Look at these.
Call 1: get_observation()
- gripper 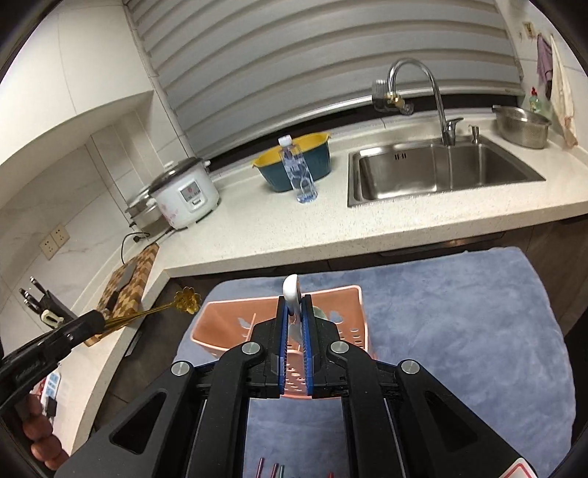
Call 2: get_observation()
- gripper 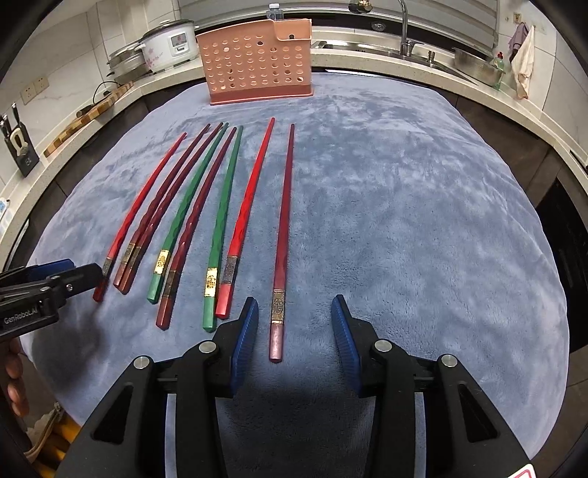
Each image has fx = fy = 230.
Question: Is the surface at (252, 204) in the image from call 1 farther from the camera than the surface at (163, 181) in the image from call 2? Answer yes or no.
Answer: yes

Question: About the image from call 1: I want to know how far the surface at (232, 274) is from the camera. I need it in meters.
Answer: 0.562

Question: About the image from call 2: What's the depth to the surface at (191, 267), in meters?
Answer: 0.145

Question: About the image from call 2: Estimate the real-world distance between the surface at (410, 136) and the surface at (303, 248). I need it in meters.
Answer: 0.195

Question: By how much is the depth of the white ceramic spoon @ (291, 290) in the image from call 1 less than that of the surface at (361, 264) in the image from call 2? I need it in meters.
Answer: 0.026

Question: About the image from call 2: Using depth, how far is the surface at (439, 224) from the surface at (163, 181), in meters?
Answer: 0.259

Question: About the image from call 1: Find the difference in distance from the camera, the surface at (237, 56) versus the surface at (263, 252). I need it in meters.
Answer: 0.193

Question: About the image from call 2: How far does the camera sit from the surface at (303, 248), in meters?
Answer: 0.147

